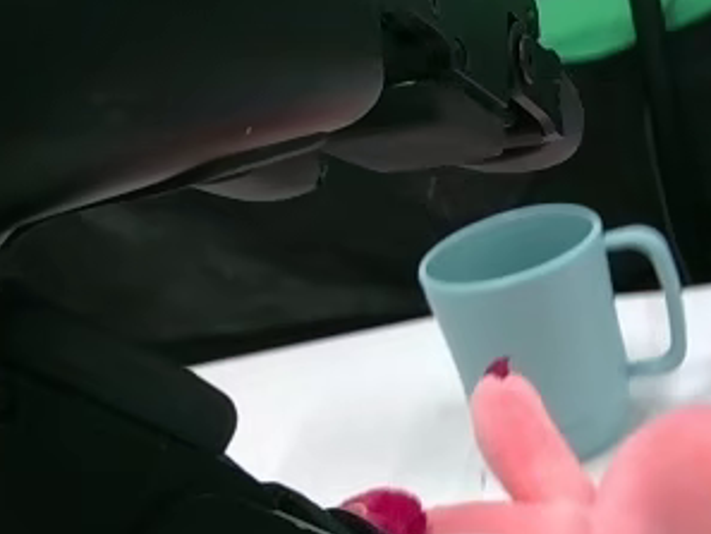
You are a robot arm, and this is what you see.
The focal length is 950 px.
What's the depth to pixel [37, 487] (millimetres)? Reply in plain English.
Roughly 88 millimeters from the viewpoint.
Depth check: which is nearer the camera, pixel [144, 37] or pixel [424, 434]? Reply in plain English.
Pixel [144, 37] is nearer the lens.
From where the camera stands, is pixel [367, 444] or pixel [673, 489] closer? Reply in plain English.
Pixel [673, 489].
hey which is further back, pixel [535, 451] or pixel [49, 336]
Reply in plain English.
The more distant is pixel [535, 451].
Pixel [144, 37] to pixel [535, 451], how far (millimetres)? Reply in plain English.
They're about 202 millimeters apart.
